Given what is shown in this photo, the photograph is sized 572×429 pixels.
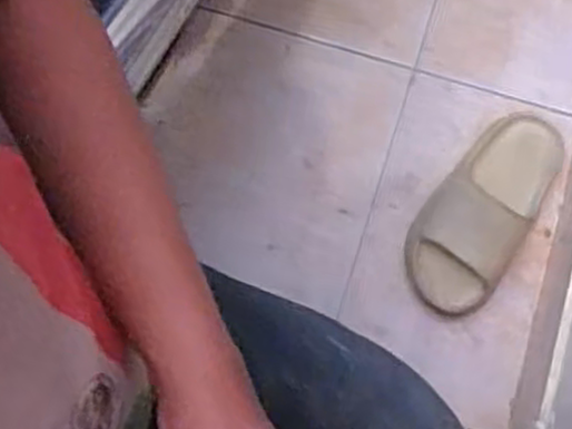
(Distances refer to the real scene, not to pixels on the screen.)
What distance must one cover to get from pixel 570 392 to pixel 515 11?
0.51 metres

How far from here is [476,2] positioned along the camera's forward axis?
1042 millimetres

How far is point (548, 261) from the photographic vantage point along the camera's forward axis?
3.060ft

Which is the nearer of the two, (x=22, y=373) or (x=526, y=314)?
(x=22, y=373)

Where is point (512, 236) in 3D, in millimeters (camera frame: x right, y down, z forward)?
(242, 23, 886)

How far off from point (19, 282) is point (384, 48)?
761 millimetres

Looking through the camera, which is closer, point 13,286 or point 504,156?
point 13,286

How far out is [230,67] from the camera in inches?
40.35

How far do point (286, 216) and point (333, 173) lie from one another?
0.08 m

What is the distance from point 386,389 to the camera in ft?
2.27

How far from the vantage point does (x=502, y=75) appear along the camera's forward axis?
3.314 feet

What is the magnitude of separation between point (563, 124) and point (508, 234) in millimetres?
185

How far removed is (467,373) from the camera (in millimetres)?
918

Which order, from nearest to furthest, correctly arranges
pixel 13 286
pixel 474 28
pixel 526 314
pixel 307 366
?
pixel 13 286, pixel 307 366, pixel 526 314, pixel 474 28

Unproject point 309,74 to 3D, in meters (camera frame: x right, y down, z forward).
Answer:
(0.030, -0.174, 1.021)

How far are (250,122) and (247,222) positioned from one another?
12.3cm

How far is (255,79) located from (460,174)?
0.28m

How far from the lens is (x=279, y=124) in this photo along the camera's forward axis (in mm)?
997

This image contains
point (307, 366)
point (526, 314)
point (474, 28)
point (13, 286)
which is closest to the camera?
point (13, 286)

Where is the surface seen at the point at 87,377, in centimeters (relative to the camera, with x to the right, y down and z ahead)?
(-9.4, 7.6, 39.6)

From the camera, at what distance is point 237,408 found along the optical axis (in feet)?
1.33

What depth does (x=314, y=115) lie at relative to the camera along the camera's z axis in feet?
3.28
